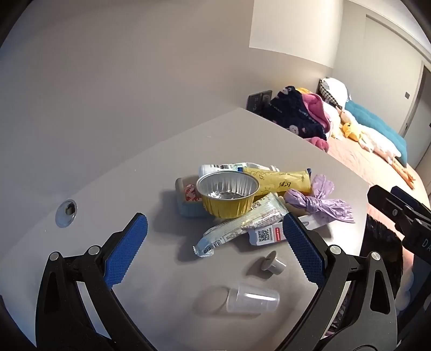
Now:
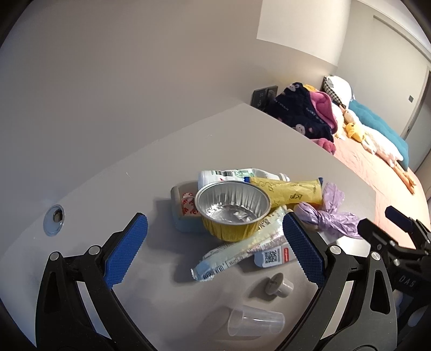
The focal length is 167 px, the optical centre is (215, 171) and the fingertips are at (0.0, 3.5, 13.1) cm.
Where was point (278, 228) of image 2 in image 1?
[268, 209]
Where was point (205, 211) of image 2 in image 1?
[205, 194]
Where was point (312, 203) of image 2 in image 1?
[301, 191]
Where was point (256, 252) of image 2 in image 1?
[249, 229]
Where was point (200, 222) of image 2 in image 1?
[201, 206]
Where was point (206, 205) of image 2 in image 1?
[206, 192]
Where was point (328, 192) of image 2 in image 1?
[317, 182]
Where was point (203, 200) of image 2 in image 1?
[203, 187]
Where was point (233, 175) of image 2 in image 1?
[229, 167]
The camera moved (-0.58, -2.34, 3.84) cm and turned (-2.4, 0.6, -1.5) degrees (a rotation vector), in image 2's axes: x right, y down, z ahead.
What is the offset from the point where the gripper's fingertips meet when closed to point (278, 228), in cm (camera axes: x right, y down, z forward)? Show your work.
Same point in image 1: (268, 209)
Lens distortion: too large to triangulate
Depth by eye ≈ 18.3 cm
Right of the camera ≈ 7.5 cm
Down from the camera ≈ 6.8 cm
Offset = (right, down, depth) - fingertips = (7.5, 6.8, 18.3) - (0.0, 3.5, 13.1) = (7.5, 3.3, 5.2) cm
Between the fingers? no
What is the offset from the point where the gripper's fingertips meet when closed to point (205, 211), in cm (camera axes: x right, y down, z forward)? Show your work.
Same point in image 1: (205, 194)
Lens distortion: small
Without the rotation = (205, 194) rotated by (2.4, -0.6, 1.5) degrees = (203, 187)
Parallax in y = 187 - 211 = -24 px
Pixels from centre = 187 - 171 = 16 px
Depth = (focal length · move down - pixels from centre · move ahead) / parallax = (167 · (-2.34) - 16 · 3.84) / (-24) = (-390.78 - 61.44) / (-24) = -452.22 / (-24) = 18.8 cm
Right of the camera = (x - centre x) · depth / focal length = (205 - 215) · 18.8 / 167 = -1.1 cm
Down from the camera = (y - centre y) · depth / focal length = (211 - 171) · 18.8 / 167 = 4.5 cm
Offset = (right, down, depth) - fingertips = (-1.1, 4.5, 18.8) - (0.0, 3.5, 13.1) = (-1.1, 1.0, 5.7) cm
Between the fingers? no
